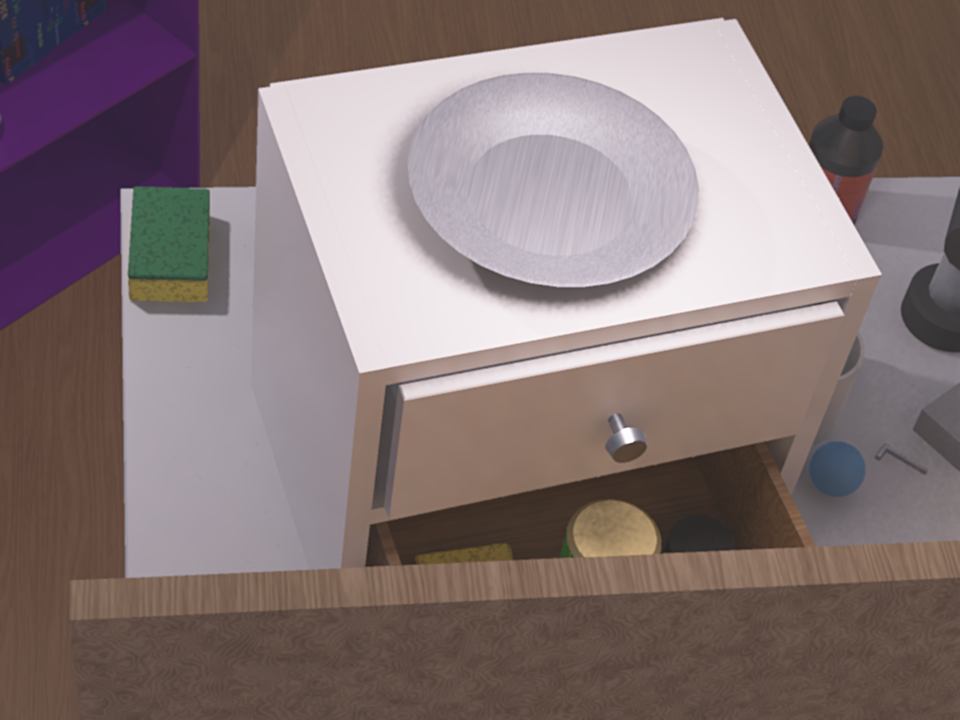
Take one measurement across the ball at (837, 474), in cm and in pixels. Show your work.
Real span ≈ 4.3 cm
Opposite edges: (837, 441), (837, 496)
Apparent span = 496 - 441 = 55 px
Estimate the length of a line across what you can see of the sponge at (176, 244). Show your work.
Real span ≈ 6.4 cm
Opposite edges: (129, 243), (208, 245)
Apparent span = sqrt((208 - 129)^2 + (245 - 243)^2) = 79 px
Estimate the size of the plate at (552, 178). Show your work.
Real span ≈ 19.0 cm
Opposite edges: (408, 158), (698, 200)
Apparent span = sqrt((698 - 408)^2 + (200 - 158)^2) = 293 px
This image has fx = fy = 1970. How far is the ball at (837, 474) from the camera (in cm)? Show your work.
Depth = focal length * real span / apparent span = 1970 * 4.3 / 55 = 154.0 cm
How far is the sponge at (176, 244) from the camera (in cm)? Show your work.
Depth = focal length * real span / apparent span = 1970 * 6.4 / 79 = 159.6 cm
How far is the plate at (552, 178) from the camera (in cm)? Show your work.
Depth = focal length * real span / apparent span = 1970 * 19.0 / 293 = 127.7 cm
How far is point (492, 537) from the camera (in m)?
1.492
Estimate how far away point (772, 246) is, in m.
1.290
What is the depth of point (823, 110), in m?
3.193
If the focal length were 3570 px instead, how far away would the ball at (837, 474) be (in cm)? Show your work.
Depth = focal length * real span / apparent span = 3570 * 4.3 / 55 = 279.1 cm
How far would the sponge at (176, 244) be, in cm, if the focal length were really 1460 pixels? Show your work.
Depth = focal length * real span / apparent span = 1460 * 6.4 / 79 = 118.3 cm
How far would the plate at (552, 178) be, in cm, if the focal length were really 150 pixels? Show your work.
Depth = focal length * real span / apparent span = 150 * 19.0 / 293 = 9.7 cm
